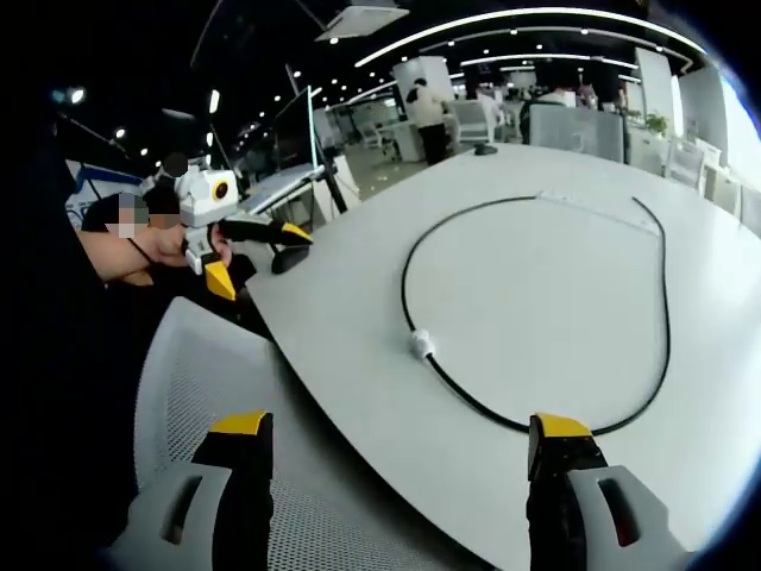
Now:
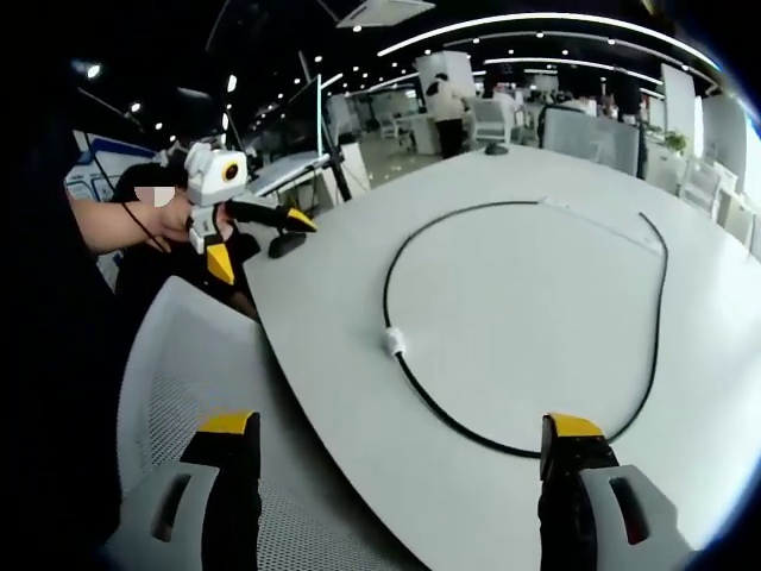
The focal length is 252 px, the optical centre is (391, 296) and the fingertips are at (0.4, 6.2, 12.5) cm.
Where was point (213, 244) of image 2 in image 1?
[211, 262]
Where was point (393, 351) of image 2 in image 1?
[423, 353]
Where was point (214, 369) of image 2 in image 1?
[227, 380]
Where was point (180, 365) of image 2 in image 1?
[192, 377]
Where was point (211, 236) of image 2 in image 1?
[207, 254]
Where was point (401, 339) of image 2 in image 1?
[429, 341]
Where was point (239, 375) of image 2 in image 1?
[253, 385]
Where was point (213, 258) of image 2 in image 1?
[212, 276]
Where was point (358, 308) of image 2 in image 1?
[376, 315]
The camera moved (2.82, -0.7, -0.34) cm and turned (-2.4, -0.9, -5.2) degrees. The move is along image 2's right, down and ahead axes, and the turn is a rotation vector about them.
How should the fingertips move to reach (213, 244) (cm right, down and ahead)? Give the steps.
In image 1: (211, 262)
Lens distortion: too large to triangulate
Estimated depth: about 21.2 cm
Right of the camera: about -18.7 cm
Down from the camera: about -5.5 cm
From the fingertips = (right, down, depth) - fingertips = (-18.7, -5.5, 21.2) - (0.4, 6.2, 12.5) = (-19.1, -11.7, 8.7) cm
Between the fingers? no
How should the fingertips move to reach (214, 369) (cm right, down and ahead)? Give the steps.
In image 1: (227, 380)
Lens distortion: too large to triangulate
Estimated depth: about 24.3 cm
Right of the camera: about -21.7 cm
Down from the camera: about 8.9 cm
From the fingertips = (right, down, depth) - fingertips = (-21.7, 8.9, 24.3) - (0.4, 6.2, 12.5) = (-22.1, 2.7, 11.8) cm
Between the fingers? no
